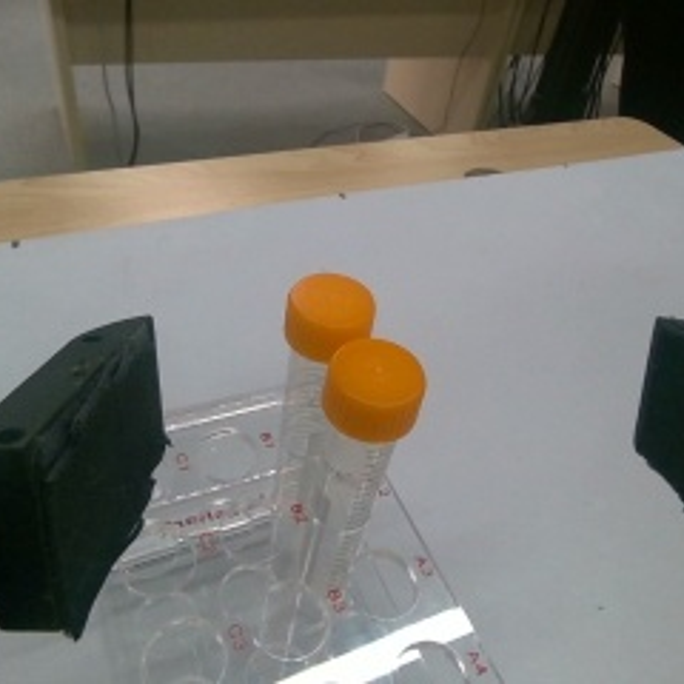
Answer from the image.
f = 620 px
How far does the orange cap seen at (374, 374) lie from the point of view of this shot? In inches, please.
5.0

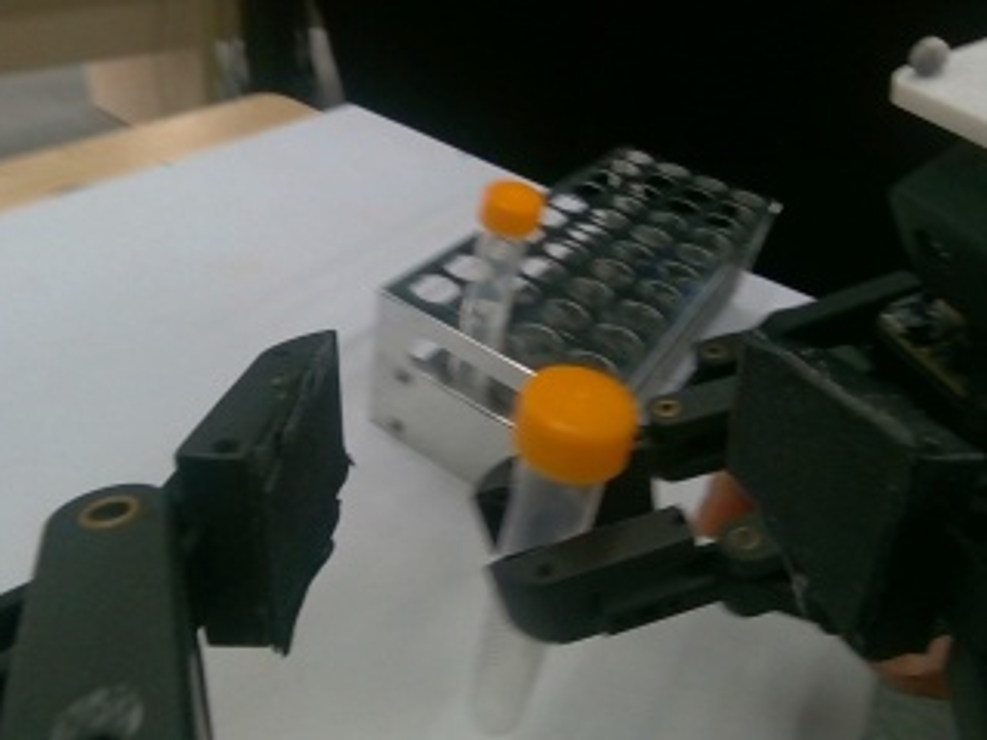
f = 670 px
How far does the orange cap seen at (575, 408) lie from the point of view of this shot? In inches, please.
4.7

